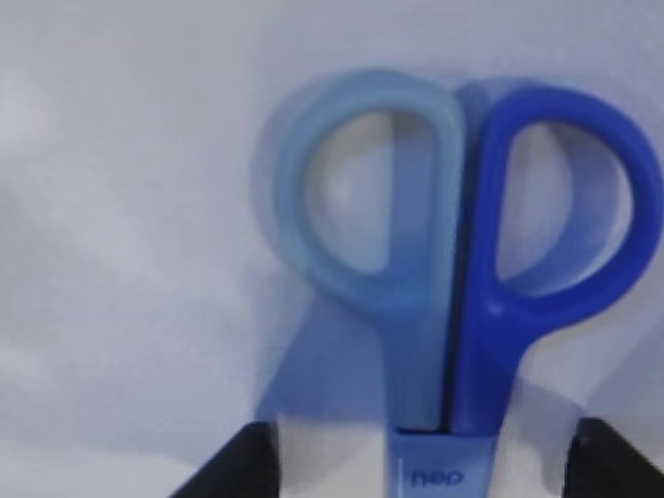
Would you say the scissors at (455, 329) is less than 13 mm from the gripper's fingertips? No.
